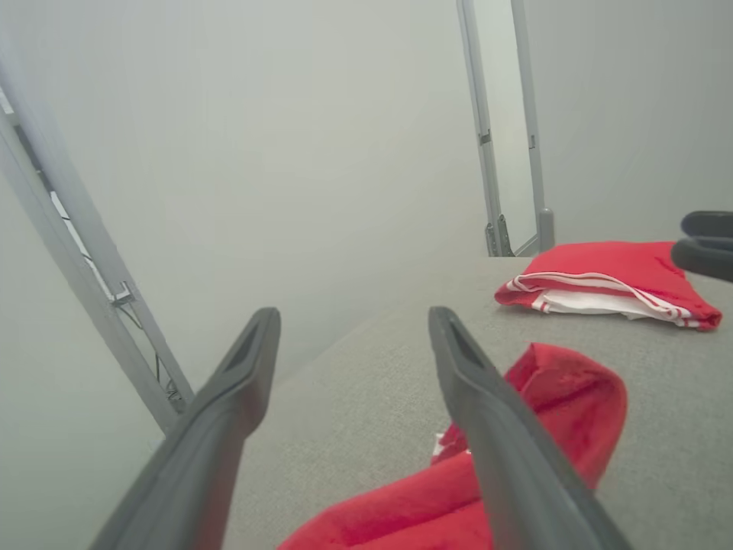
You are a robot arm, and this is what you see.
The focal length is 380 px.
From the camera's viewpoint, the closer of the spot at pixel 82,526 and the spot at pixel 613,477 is the spot at pixel 613,477.
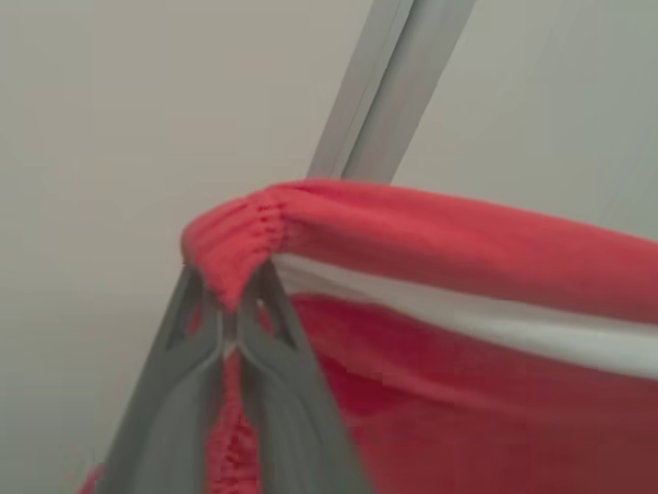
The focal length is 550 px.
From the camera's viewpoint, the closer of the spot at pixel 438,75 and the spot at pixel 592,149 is the spot at pixel 438,75.
